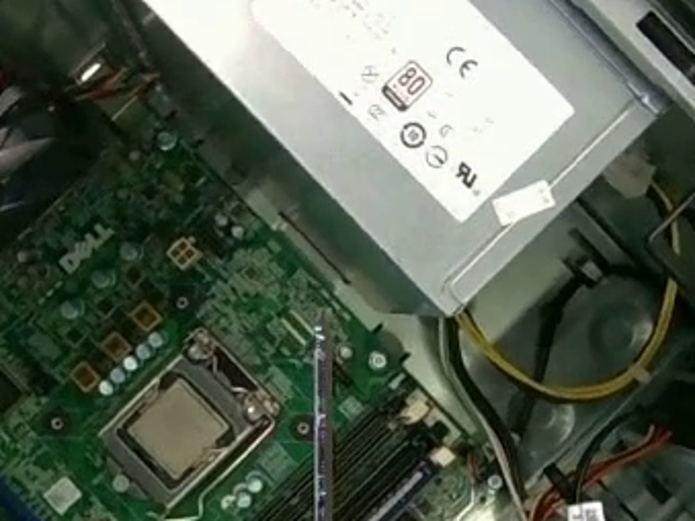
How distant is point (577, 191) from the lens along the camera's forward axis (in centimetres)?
21.8

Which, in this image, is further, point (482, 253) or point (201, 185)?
point (201, 185)

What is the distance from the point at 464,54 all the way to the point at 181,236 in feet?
0.561

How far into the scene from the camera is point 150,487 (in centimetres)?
33.4

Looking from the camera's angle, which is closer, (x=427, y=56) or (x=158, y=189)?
(x=427, y=56)

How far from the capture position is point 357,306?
36.0 cm

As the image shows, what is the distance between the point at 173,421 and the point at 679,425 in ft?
0.664

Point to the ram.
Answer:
(320, 446)

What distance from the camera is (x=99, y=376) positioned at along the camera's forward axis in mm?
334

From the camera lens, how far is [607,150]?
0.219 meters

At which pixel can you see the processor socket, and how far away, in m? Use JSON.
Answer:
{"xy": [175, 431], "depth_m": 0.336}

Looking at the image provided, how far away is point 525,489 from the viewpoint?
1.178 feet

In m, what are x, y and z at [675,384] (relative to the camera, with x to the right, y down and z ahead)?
(0.140, 0.054, 0.360)

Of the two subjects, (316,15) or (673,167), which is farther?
(673,167)

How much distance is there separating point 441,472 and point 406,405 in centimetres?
3.5

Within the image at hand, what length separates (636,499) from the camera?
14.32 inches

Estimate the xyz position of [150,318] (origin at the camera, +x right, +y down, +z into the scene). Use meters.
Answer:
(-0.083, 0.025, 0.337)

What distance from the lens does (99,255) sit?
0.344m
